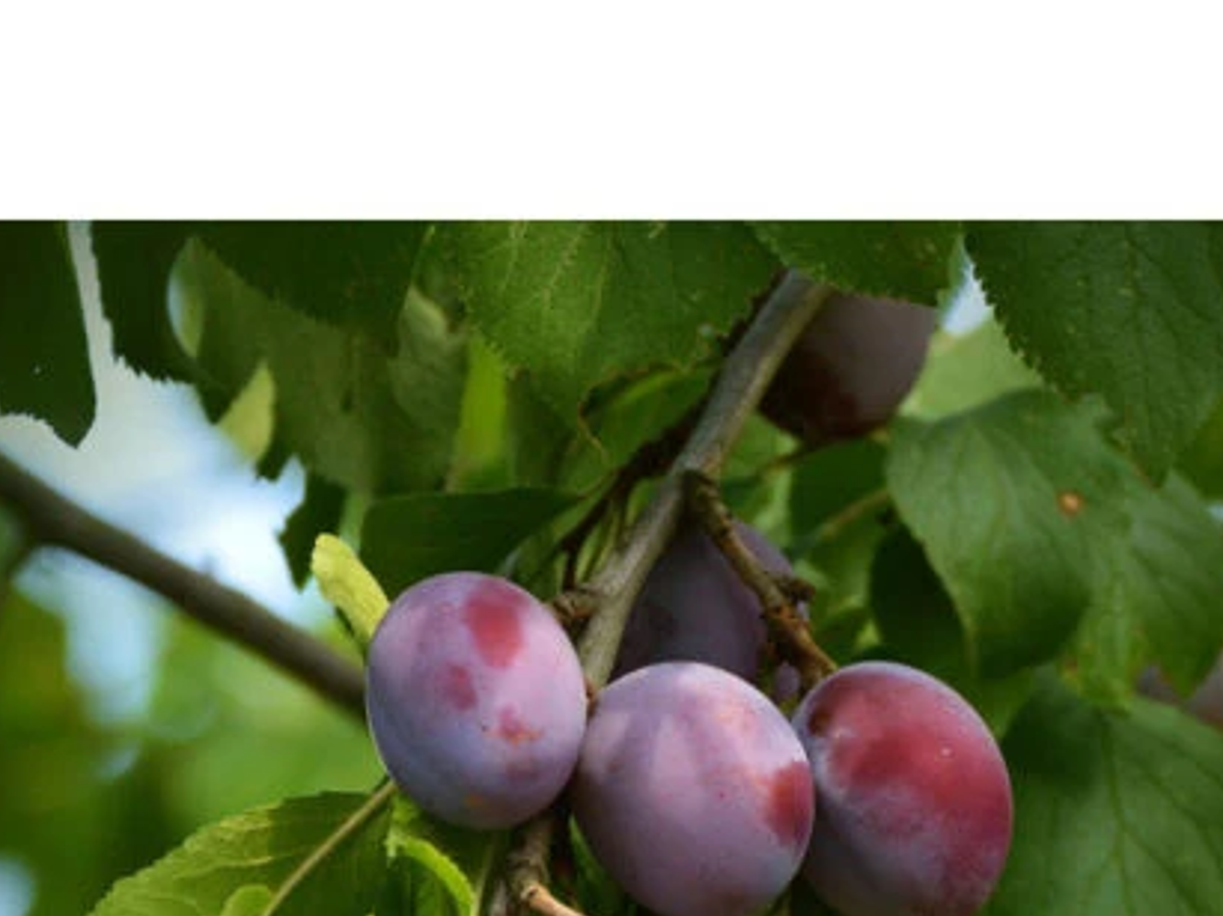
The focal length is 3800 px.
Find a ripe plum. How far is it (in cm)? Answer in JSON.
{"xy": [474, 700], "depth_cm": 56.9}
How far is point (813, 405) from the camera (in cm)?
76.0
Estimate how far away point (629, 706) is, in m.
0.585
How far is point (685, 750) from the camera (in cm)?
57.5
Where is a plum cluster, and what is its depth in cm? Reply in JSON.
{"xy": [694, 750], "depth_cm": 57.4}
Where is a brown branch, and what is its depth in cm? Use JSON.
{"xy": [626, 587], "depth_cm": 62.1}
